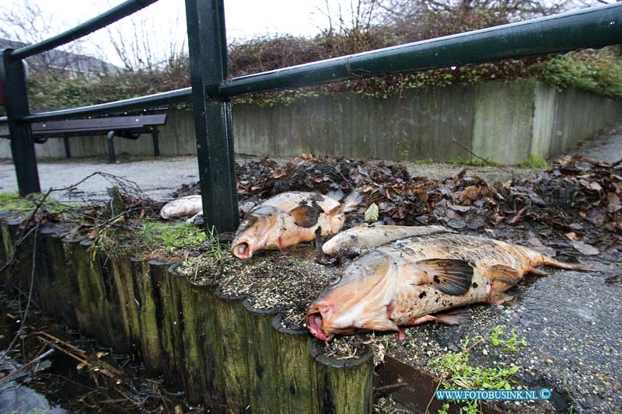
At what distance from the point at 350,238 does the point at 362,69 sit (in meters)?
1.04

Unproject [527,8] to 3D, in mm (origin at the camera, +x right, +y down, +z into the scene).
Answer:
(4545, -4162, 8078)

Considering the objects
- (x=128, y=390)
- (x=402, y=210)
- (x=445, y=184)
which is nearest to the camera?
(x=128, y=390)

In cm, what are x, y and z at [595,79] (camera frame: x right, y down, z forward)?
(653, -292, 881)

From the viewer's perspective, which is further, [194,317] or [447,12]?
[447,12]

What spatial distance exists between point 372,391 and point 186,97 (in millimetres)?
1933

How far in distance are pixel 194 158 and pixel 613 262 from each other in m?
9.10

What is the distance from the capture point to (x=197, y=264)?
2.08 meters

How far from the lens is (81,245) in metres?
2.74

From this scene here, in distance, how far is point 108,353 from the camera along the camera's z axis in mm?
2844

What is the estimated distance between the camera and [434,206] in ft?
10.6

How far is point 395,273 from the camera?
1.53 meters

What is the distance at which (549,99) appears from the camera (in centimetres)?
739

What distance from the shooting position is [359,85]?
27.4 feet

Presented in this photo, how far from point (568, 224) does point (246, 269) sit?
8.03ft

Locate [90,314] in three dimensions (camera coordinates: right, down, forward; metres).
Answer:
(-1.70, 0.84, 2.98)

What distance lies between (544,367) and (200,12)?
7.52ft

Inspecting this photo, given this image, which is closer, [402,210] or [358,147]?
[402,210]

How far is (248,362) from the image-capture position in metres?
1.88

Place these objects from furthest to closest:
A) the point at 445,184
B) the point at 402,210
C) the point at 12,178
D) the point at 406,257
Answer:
the point at 12,178, the point at 445,184, the point at 402,210, the point at 406,257

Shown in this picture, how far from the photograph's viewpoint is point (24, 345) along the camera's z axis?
3.05m

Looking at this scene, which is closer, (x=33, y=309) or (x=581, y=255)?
(x=581, y=255)

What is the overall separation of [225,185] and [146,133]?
31.9ft
